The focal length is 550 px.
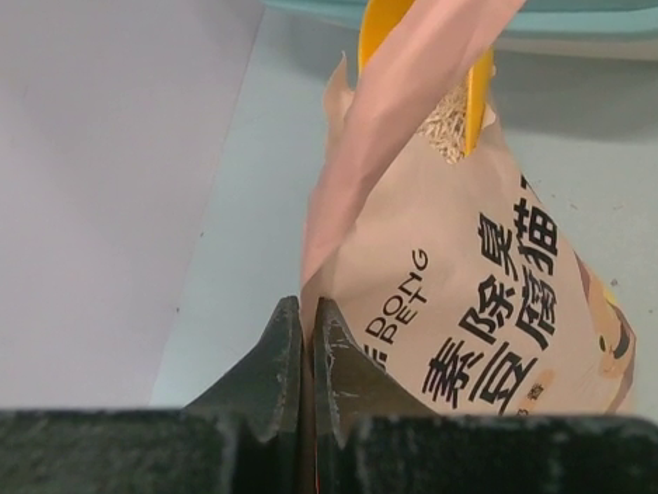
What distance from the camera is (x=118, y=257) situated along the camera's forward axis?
0.594 m

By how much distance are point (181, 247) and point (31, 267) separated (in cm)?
16.7

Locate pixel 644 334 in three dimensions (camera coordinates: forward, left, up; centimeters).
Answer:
(32.8, -18.9, -5.2)

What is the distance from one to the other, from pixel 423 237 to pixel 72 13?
0.487m

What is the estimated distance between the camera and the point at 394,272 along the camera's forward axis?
0.546 feet

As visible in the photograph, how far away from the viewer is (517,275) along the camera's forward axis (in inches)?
7.80

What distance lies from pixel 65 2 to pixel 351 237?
48.8cm

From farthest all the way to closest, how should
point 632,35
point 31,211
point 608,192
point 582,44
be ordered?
point 31,211 → point 608,192 → point 582,44 → point 632,35

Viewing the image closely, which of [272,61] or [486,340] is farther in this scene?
[272,61]

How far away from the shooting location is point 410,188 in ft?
0.592

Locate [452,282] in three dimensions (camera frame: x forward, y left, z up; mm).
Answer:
(179, -41, -11)

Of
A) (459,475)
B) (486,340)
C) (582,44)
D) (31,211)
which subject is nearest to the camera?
(459,475)

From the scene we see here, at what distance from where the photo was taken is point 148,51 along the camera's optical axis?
572 mm

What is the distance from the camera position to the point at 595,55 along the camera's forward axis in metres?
0.358

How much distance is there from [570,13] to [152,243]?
0.479 m

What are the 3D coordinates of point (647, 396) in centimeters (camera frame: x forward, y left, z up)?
(32.1, -18.6, -8.6)

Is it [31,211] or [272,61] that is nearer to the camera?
[31,211]

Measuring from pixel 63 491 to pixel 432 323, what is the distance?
0.488ft

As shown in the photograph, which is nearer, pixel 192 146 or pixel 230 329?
pixel 230 329

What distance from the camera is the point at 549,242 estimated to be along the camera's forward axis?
21.3cm

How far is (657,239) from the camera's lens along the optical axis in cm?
33.3

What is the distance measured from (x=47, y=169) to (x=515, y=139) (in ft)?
1.410

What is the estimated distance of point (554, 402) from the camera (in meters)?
0.211
